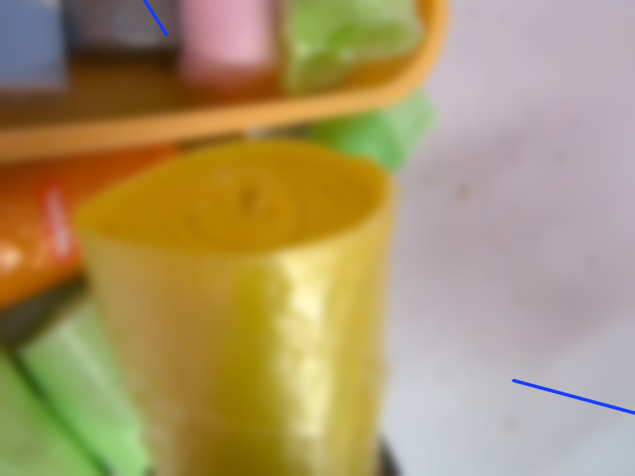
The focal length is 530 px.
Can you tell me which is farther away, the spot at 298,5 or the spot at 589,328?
The spot at 589,328
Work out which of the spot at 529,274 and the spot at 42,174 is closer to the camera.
The spot at 42,174
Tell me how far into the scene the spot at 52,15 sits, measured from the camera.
About 17.0 cm
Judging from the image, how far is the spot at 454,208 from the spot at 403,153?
About 8.2 cm
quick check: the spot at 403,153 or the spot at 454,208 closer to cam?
The spot at 403,153
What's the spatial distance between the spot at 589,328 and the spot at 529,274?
About 6.8 cm
